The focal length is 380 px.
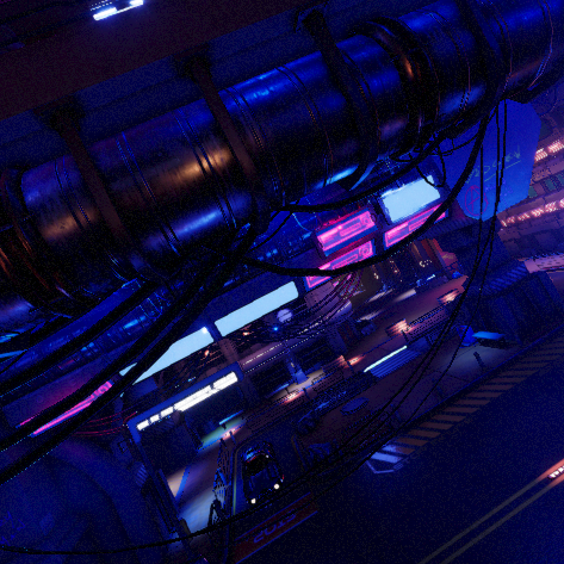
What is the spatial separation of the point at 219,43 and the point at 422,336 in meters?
33.0

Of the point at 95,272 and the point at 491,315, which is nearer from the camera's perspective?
the point at 95,272

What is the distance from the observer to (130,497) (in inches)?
791

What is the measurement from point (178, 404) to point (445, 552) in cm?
1122

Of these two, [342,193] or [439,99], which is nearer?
[439,99]

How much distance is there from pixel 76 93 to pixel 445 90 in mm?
4380

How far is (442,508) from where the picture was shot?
1431cm

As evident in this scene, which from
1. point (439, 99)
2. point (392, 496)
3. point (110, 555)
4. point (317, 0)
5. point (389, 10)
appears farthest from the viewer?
point (110, 555)

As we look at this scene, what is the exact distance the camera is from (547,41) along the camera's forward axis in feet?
16.2

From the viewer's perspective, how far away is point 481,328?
26.3m

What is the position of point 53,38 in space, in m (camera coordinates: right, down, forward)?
(-2.37, -2.53, 3.73)

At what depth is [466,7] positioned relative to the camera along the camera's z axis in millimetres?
4461

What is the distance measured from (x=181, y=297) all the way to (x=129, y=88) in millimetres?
3057

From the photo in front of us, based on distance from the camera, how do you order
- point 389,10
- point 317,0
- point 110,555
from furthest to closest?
point 110,555 → point 389,10 → point 317,0

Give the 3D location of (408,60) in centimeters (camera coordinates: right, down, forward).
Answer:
(154, -271, 438)

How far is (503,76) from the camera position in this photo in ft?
15.2

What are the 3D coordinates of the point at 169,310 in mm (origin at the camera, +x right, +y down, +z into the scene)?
(-1724, 405, 5954)

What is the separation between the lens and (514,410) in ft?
57.0

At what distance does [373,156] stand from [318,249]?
15.0 m

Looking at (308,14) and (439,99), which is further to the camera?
(439,99)

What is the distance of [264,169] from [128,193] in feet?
5.02

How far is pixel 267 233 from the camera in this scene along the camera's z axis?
2046cm

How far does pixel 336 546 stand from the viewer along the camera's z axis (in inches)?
604
